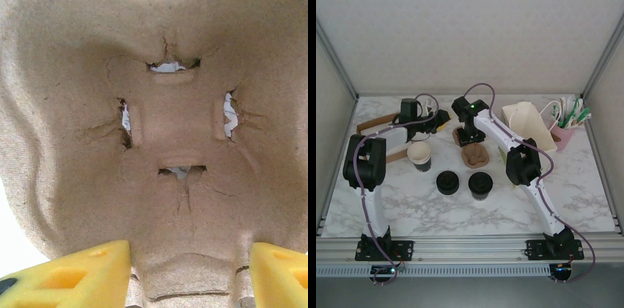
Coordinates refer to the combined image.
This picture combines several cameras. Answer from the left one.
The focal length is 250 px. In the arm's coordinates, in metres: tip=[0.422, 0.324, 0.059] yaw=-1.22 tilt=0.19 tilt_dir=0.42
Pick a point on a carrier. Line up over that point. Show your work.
Carrier: at (176, 129)
Spot straight below the gripper: (190, 253)
Offset right in the picture ≈ -0.006 m
Offset up in the picture ≈ 0.042 m
Picture right, in the arm's axes = (cos(yaw), sin(yaw)) = (cos(-1.22), sin(-1.22)) = (0.344, -0.939)
Picture up, in the arm's axes = (-sin(yaw), cos(yaw)) = (0.939, 0.344)
Move = offset right × picture right + offset up × picture up = -0.006 × (0.344, -0.939) + 0.042 × (0.939, 0.344) = (0.037, 0.020) m
Goal = tip + move = (0.422, 0.324) + (0.037, 0.020) = (0.459, 0.344) m
Distance to move = √(0.037² + 0.020²) = 0.042 m
Lined up before the move (within 0.02 m)? 0.042 ≥ 0.02, so no
